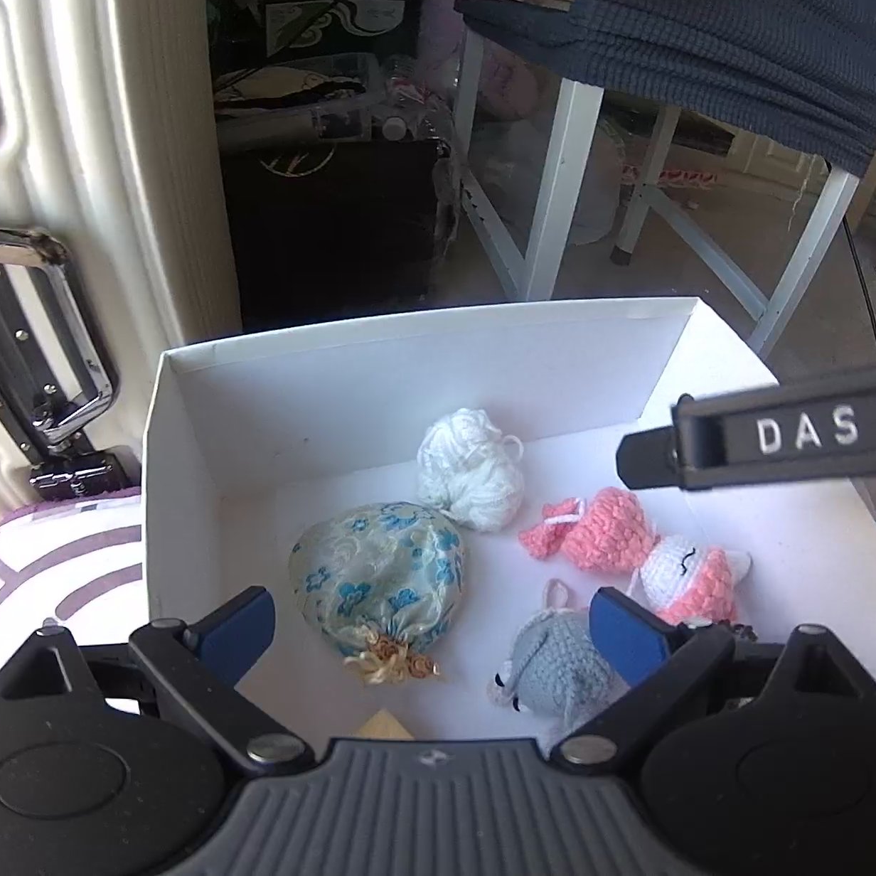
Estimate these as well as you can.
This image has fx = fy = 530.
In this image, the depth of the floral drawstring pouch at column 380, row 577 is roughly 25.4 cm.
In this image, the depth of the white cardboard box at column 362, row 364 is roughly 25.4 cm.
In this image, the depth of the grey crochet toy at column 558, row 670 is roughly 21.1 cm.
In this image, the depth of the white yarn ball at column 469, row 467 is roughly 28.3 cm.
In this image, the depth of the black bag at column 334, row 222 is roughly 56.4 cm.
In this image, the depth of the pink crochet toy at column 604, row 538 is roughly 26.3 cm.
